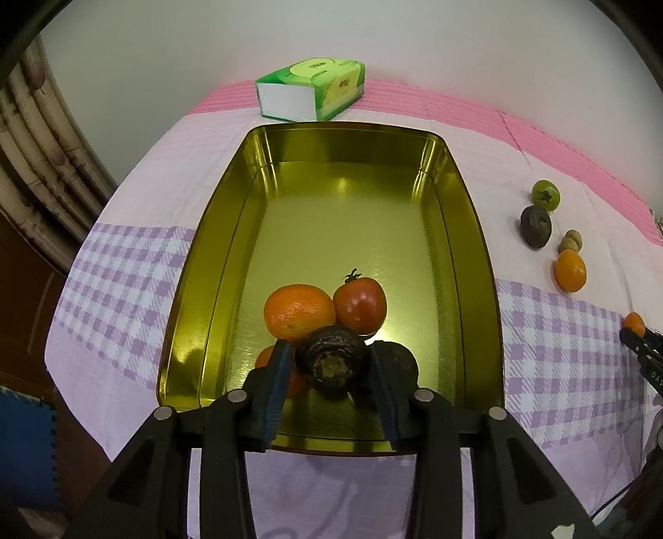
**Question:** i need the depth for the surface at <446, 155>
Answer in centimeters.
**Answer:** 17.8 cm

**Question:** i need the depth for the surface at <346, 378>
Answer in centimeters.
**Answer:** 11.4 cm

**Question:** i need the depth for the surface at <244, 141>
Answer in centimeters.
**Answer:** 18.6 cm

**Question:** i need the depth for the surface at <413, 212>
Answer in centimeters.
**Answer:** 20.4 cm

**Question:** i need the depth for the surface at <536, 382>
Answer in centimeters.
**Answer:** 13.6 cm

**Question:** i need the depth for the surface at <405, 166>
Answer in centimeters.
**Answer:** 22.6 cm

